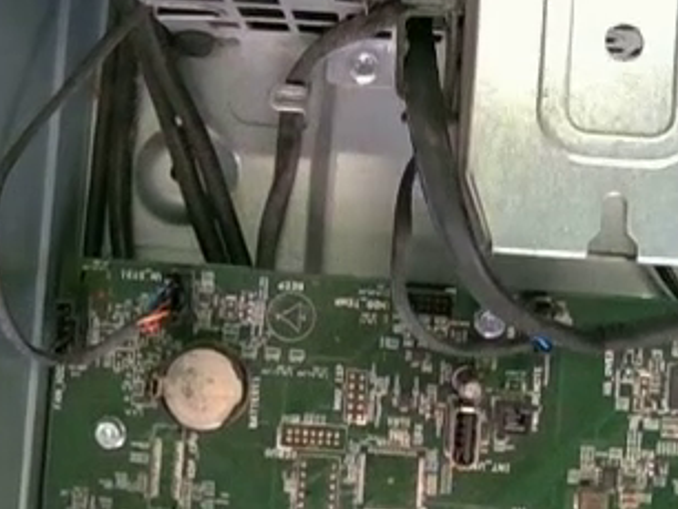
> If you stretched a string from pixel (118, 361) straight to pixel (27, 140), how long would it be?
Approximately 6.4 cm.
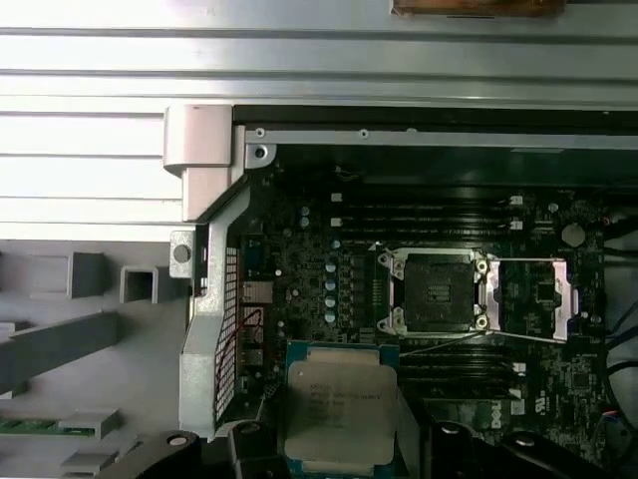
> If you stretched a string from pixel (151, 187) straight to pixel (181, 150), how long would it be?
Approximately 19.3 cm.
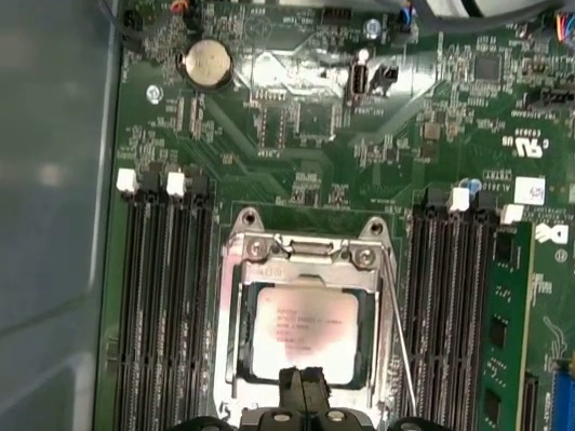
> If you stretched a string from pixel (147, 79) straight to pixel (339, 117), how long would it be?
Approximately 8.7 cm.
